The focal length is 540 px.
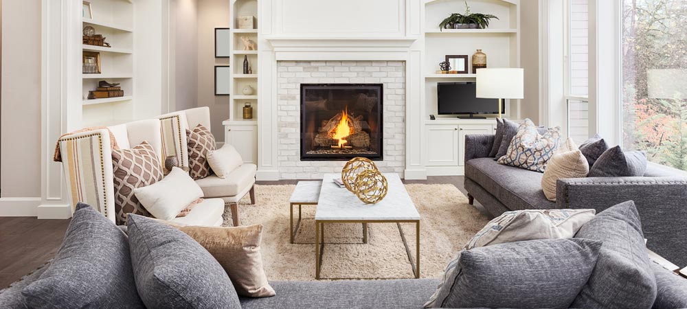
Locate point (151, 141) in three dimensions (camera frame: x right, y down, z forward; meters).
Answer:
(-1.28, -0.08, 3.58)

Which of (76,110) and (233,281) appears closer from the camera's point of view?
(233,281)

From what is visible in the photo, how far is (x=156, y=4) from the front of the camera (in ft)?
20.7

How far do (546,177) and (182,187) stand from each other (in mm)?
2280

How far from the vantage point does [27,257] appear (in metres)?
3.49

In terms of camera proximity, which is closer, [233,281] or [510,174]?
[233,281]

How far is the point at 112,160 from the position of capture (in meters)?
2.94

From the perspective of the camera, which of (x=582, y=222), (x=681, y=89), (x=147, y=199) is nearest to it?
(x=582, y=222)

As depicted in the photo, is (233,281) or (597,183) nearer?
(233,281)

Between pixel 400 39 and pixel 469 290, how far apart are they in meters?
5.41

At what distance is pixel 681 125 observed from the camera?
404 centimetres

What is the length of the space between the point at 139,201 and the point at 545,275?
226 centimetres

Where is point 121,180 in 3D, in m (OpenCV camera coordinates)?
(-1.21, 0.14, 2.93)

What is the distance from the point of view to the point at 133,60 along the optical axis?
6.32 metres

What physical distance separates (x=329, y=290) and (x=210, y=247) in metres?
0.44

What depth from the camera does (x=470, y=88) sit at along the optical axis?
23.2 ft

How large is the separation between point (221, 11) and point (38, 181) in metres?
4.40

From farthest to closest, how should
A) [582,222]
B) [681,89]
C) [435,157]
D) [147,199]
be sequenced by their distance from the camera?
[435,157], [681,89], [147,199], [582,222]

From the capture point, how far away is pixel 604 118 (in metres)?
4.94

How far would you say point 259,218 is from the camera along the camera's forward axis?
4586mm

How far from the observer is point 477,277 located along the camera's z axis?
50.6 inches

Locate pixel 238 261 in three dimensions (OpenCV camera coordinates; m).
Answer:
(-0.33, 0.33, 1.68)

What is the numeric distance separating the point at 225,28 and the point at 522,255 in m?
7.50
